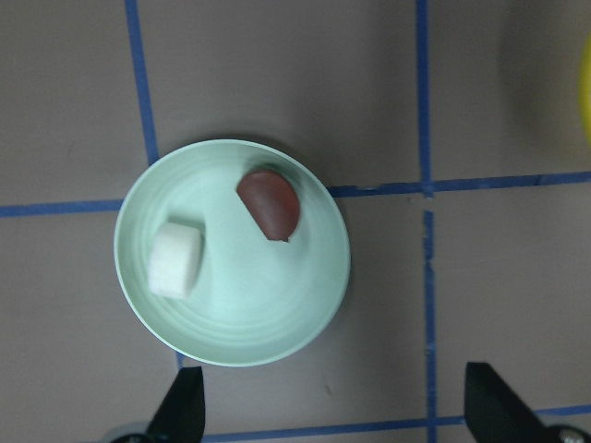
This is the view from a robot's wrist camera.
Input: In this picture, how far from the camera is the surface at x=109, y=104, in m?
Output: about 0.362 m
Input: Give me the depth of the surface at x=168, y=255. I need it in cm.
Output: about 35.2 cm
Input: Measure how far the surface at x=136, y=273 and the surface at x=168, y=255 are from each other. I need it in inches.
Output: about 1.7 in
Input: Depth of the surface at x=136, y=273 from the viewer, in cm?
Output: about 37.3 cm
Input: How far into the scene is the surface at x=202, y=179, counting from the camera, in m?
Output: about 0.372 m
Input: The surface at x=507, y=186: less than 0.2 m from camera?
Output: nope
